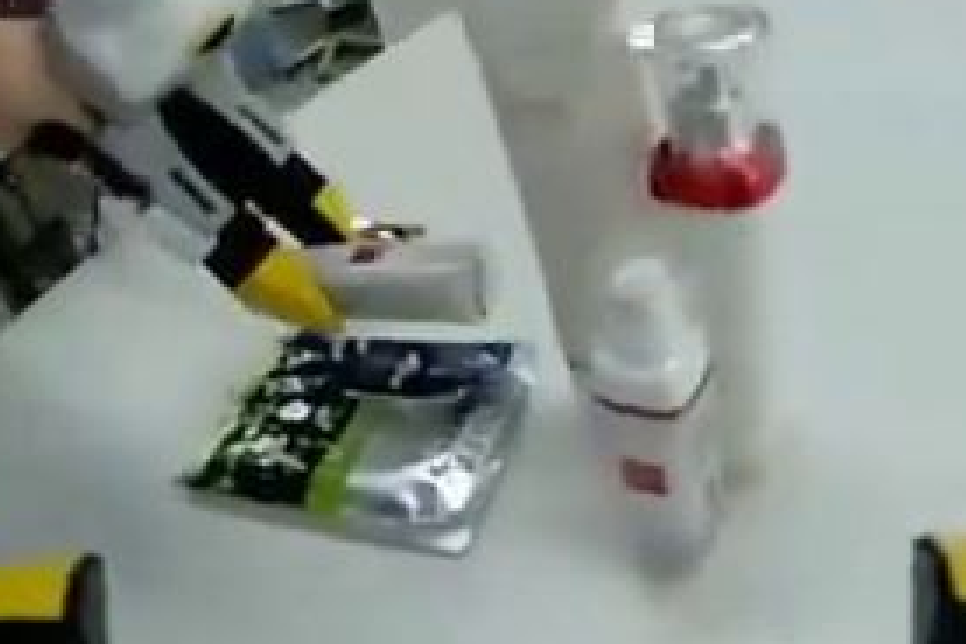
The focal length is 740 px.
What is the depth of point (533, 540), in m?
0.257
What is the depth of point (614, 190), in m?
0.238
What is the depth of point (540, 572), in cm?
24.4
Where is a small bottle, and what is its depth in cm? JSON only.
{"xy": [649, 386], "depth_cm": 19.0}
